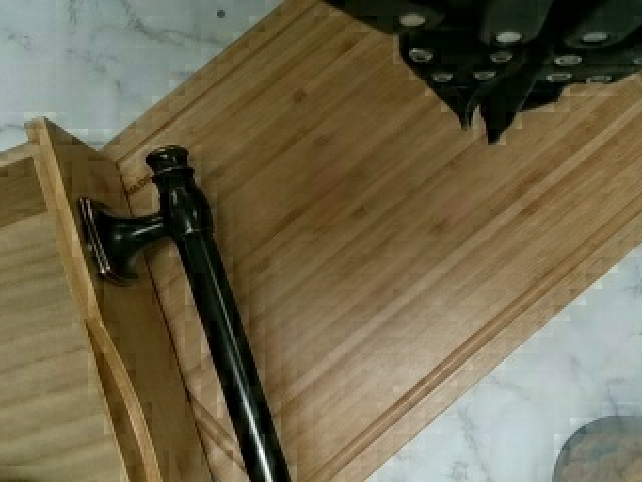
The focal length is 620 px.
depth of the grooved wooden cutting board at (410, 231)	0.435 metres
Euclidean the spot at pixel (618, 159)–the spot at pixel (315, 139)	0.217 metres
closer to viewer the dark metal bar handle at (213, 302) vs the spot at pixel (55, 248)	the dark metal bar handle at (213, 302)
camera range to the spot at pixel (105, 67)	0.489 metres
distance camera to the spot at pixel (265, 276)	0.440 metres
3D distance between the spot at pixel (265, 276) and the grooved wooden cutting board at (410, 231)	0.107 metres
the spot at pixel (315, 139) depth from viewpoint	0.453 metres
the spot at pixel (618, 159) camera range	0.427 metres
